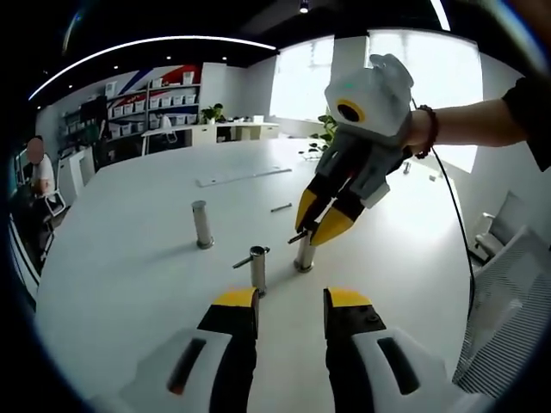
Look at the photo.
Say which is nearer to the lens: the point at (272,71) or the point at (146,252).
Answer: point at (146,252)
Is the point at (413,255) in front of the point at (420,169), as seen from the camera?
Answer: yes
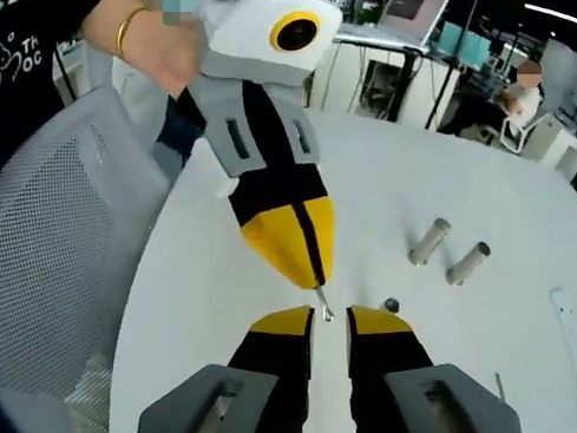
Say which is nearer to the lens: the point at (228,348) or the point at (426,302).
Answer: point at (228,348)
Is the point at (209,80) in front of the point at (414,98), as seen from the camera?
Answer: yes
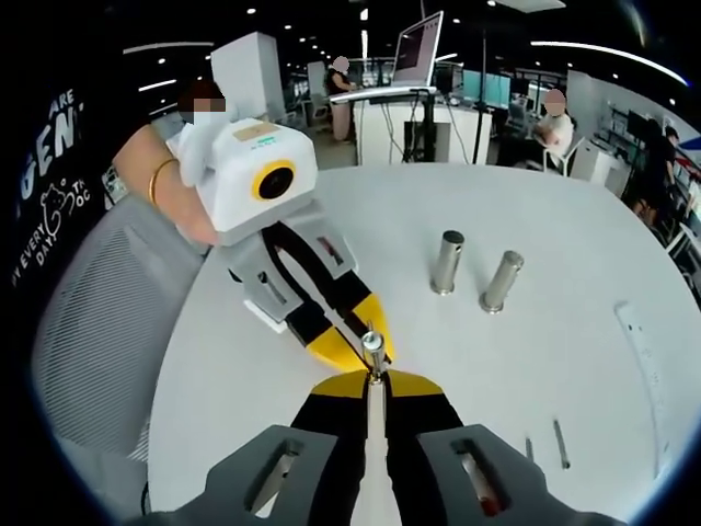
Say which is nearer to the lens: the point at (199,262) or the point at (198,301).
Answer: point at (198,301)
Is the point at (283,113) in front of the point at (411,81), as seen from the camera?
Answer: no
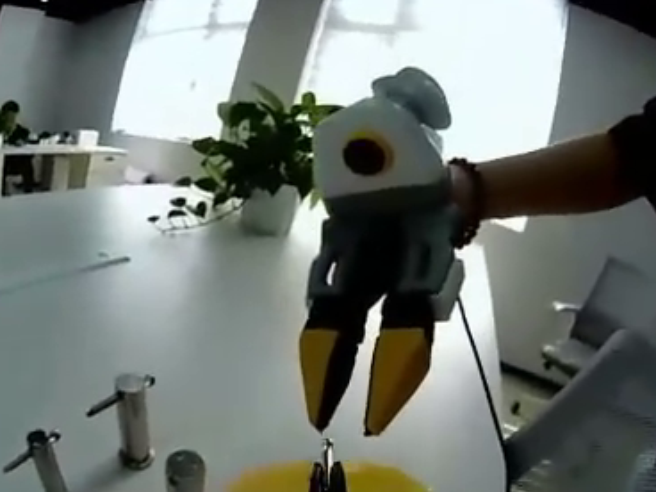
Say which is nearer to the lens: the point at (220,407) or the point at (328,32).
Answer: point at (220,407)
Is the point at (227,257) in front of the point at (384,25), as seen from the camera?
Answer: yes
